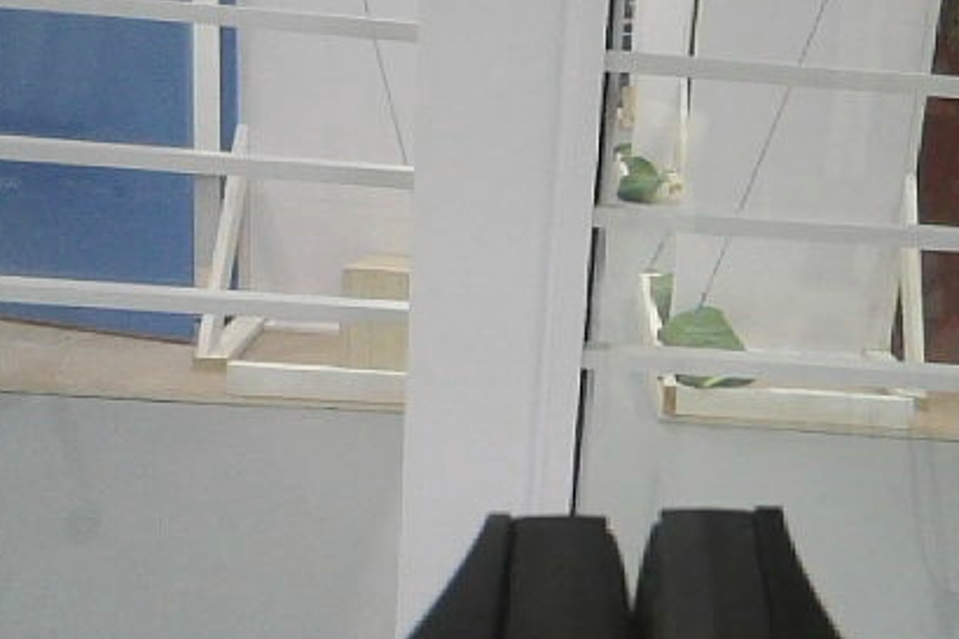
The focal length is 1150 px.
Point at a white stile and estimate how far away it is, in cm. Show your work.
Pixel: (506, 186)
Endpoints: (416, 204), (591, 213)
Apparent size = √((591 − 416)² + (213 − 204)²) = 175 px
Physical size ≈ 7.2 cm
Distance from the camera = focal length × physical size ÷ apparent size = 1150 × 7.2 ÷ 175 = 47.3 cm
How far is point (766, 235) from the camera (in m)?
0.529
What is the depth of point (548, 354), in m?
0.494
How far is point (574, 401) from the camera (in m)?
0.501
